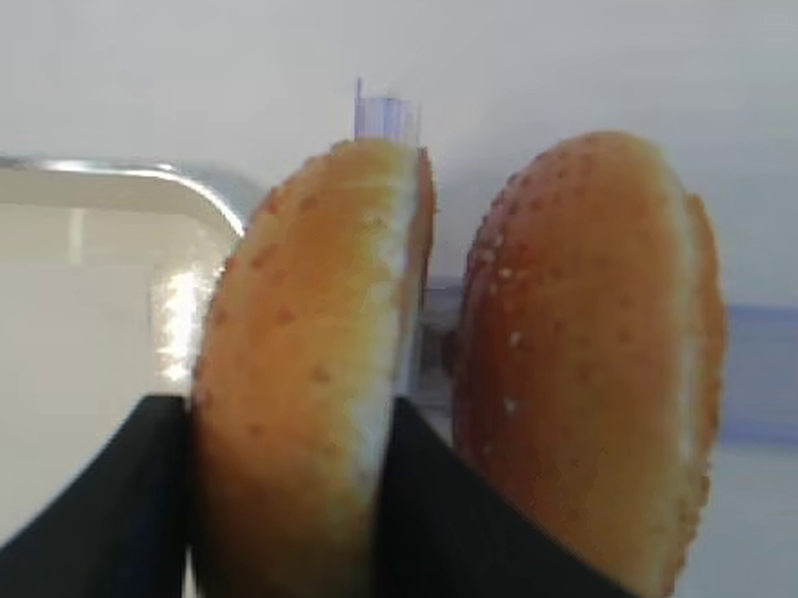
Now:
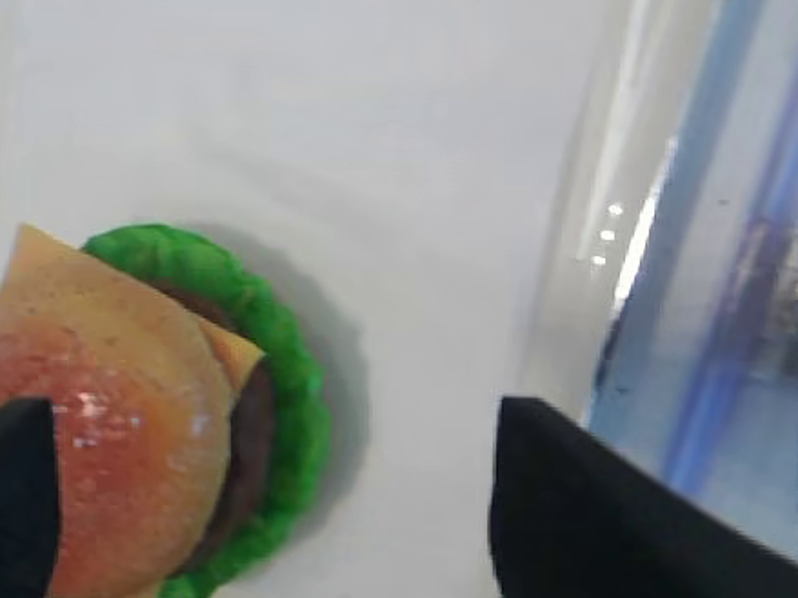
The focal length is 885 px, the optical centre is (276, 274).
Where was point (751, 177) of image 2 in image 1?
out of view
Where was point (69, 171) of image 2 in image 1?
out of view
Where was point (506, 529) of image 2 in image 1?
on the gripper
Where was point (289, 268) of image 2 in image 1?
out of view
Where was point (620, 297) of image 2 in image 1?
out of view
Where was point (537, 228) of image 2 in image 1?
out of view
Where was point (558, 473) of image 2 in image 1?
on the gripper
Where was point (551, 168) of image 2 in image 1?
out of view
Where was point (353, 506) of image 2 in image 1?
out of view
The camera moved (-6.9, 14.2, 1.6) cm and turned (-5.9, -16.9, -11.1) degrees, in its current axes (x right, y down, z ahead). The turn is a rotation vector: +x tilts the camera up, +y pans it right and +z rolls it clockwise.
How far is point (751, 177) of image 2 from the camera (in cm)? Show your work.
In image 1: out of view, so can't triangulate
Estimated depth ≈ 22.8 cm
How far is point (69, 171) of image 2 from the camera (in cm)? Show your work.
In image 1: out of view, so can't triangulate
Estimated depth ≈ 31.8 cm
